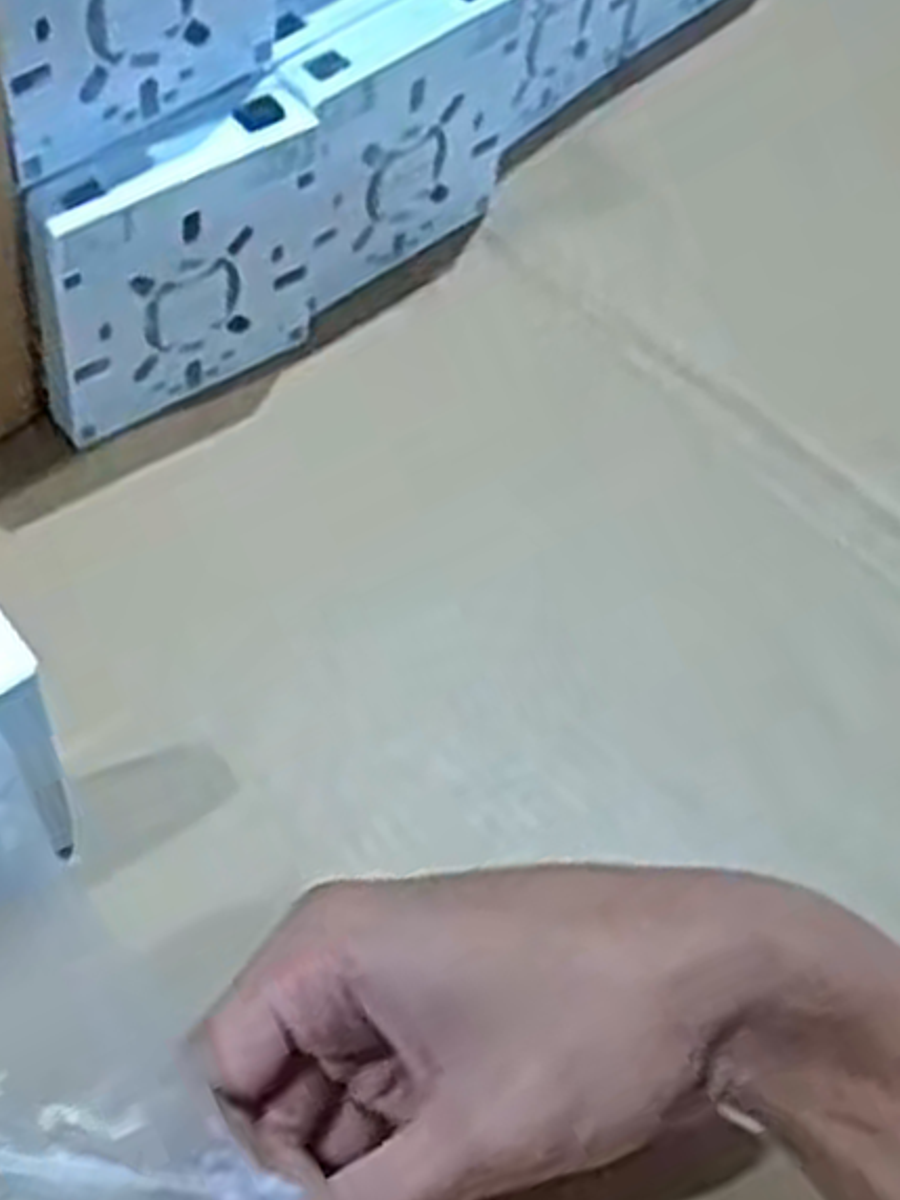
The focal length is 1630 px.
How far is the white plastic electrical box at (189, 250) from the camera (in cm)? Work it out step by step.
Edges: (298, 102), (77, 450)
Actual span ≈ 12.1 cm
Apparent span = √((298 - 77)² + (450 - 102)²) = 412 px
Distance from the camera = focal length · actual span / apparent span = 1630 · 12.1 / 412 = 47.9 cm
